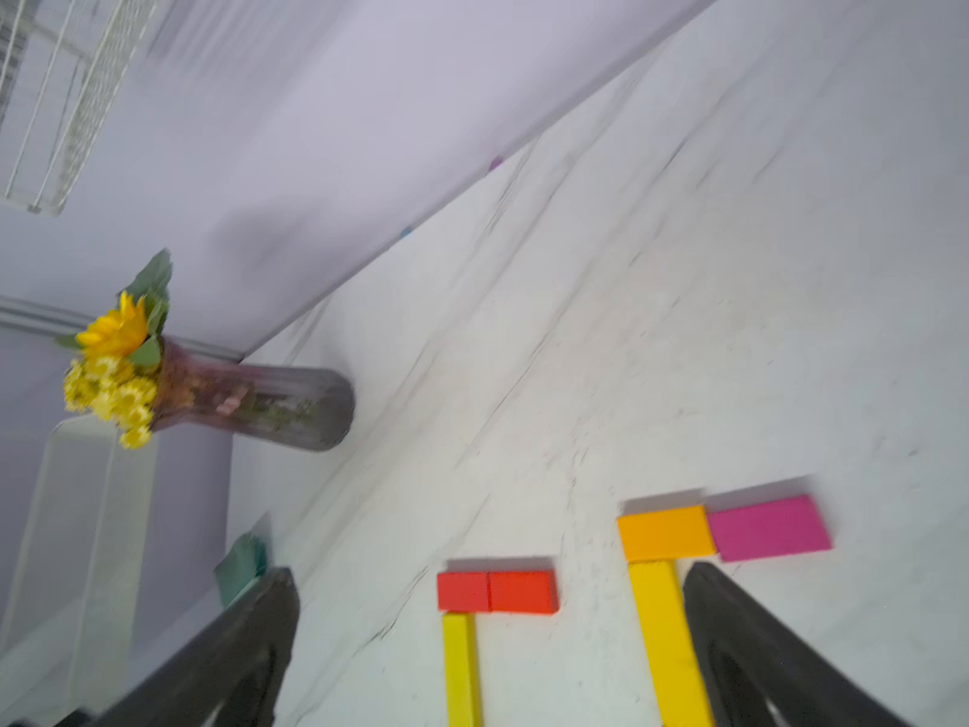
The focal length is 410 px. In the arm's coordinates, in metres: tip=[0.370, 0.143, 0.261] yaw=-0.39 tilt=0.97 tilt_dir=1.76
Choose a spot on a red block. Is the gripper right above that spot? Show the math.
Red block: pixel (523, 592)
Spot straight below the gripper: (706, 527)
Offset right in the picture ≈ -0.142 m
Offset up in the picture ≈ -0.054 m
Picture right, in the arm's axes = (cos(yaw), sin(yaw)) = (cos(-0.39), sin(-0.39)) = (0.925, -0.380)
Picture up, in the arm's axes = (-sin(yaw), cos(yaw)) = (0.380, 0.925)
Move = offset right * picture right + offset up * picture up = -0.142 * (0.925, -0.380) + (-0.054) * (0.380, 0.925) = (-0.152, 0.004) m
Target = tip + move = (0.370, 0.143) + (-0.152, 0.004) = (0.218, 0.147) m
Distance to move = sqrt((-0.152)^2 + 0.004^2) = 0.152 m
Lined up (within 0.02 m)? 0.152 >= 0.02, so no
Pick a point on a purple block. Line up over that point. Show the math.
Purple block: pixel (774, 528)
Spot straight below the gripper: (706, 527)
Offset right in the picture ≈ 0.037 m
Offset up in the picture ≈ 0.001 m
Picture right, in the arm's axes = (cos(yaw), sin(yaw)) = (cos(-0.39), sin(-0.39)) = (0.925, -0.380)
Picture up, in the arm's axes = (-sin(yaw), cos(yaw)) = (0.380, 0.925)
Move = offset right * picture right + offset up * picture up = 0.037 * (0.925, -0.380) + 0.001 * (0.380, 0.925) = (0.035, -0.013) m
Target = tip + move = (0.370, 0.143) + (0.035, -0.013) = (0.405, 0.130) m
Distance to move = sqrt(0.035^2 + (-0.013)^2) = 0.037 m
Lined up before the move (within 0.02 m)? 0.037 >= 0.02, so no
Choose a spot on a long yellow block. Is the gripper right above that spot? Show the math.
Long yellow block: pixel (681, 695)
Spot straight below the gripper: (706, 527)
Offset right in the picture ≈ -0.026 m
Offset up in the picture ≈ -0.094 m
Picture right, in the arm's axes = (cos(yaw), sin(yaw)) = (cos(-0.39), sin(-0.39)) = (0.925, -0.380)
Picture up, in the arm's axes = (-sin(yaw), cos(yaw)) = (0.380, 0.925)
Move = offset right * picture right + offset up * picture up = -0.026 * (0.925, -0.380) + (-0.094) * (0.380, 0.925) = (-0.060, -0.077) m
Target = tip + move = (0.370, 0.143) + (-0.060, -0.077) = (0.310, 0.066) m
Distance to move = sqrt((-0.060)^2 + (-0.077)^2) = 0.098 m
Lined up (within 0.02 m)? 0.098 >= 0.02, so no
